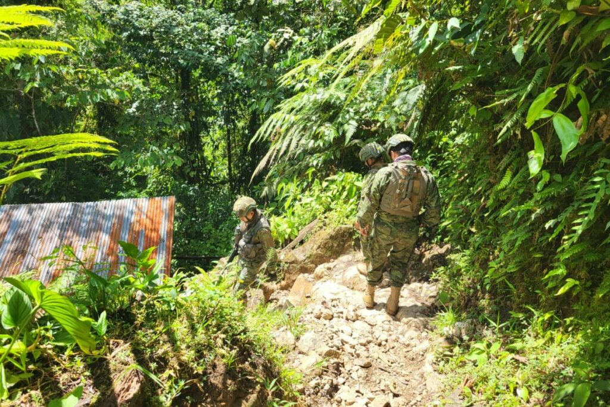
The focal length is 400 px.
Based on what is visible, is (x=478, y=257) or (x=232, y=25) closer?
(x=478, y=257)

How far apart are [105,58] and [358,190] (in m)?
7.44

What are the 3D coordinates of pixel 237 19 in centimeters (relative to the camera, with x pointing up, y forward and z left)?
(439, 958, 160)

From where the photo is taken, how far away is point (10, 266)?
5219mm

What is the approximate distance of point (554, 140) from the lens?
3055mm

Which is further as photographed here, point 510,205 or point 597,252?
point 510,205

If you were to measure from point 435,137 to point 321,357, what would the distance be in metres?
3.92

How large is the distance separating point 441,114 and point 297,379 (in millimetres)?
3365

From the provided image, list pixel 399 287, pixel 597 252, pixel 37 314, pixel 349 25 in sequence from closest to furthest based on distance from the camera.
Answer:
pixel 37 314, pixel 597 252, pixel 399 287, pixel 349 25

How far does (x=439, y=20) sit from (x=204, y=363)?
311cm

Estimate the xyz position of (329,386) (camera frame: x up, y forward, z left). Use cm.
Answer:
(-149, 327, -20)

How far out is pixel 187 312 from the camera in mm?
2301

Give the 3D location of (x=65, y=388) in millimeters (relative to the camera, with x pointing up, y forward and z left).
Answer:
(-814, 1759, 1051)

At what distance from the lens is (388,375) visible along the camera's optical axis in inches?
143

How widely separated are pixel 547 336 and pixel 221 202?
865cm

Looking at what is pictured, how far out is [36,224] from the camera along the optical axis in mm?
5867

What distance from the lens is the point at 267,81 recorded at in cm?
885

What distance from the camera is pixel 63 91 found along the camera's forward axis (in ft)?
27.1

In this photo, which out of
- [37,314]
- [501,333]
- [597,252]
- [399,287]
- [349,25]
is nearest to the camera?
[37,314]

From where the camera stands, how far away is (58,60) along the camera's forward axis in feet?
27.4

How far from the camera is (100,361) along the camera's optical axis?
1.90 meters

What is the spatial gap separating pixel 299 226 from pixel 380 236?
2.78 m

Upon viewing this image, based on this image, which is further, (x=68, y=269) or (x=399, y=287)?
(x=399, y=287)
